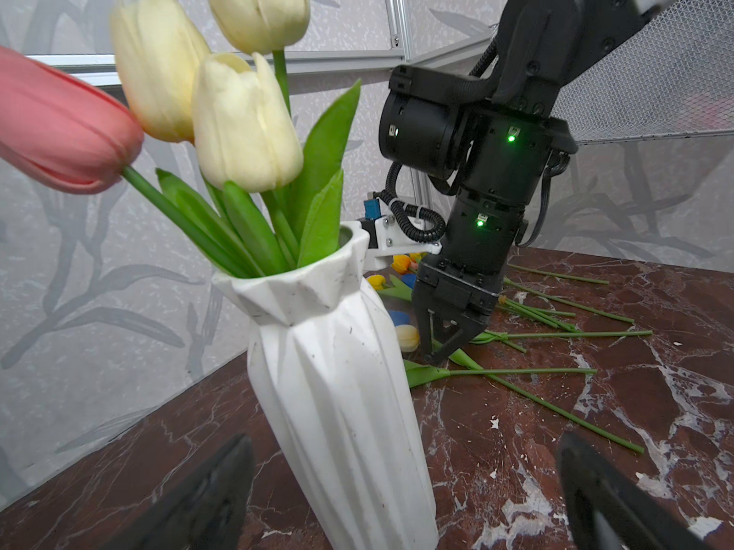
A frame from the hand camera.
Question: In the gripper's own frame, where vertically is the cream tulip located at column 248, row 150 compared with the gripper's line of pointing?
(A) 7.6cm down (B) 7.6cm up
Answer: (B) 7.6cm up

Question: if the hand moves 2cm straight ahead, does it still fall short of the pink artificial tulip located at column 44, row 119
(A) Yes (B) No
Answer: (A) Yes

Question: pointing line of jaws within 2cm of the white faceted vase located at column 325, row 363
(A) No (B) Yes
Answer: (A) No

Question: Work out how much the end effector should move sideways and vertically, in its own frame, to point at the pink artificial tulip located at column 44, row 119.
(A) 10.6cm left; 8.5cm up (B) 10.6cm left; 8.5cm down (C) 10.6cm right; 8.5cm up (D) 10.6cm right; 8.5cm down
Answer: (A) 10.6cm left; 8.5cm up

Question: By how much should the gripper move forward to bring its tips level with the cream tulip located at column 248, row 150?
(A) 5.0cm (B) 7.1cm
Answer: (A) 5.0cm

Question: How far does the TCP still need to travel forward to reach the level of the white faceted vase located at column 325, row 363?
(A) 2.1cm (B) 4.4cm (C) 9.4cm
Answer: (B) 4.4cm

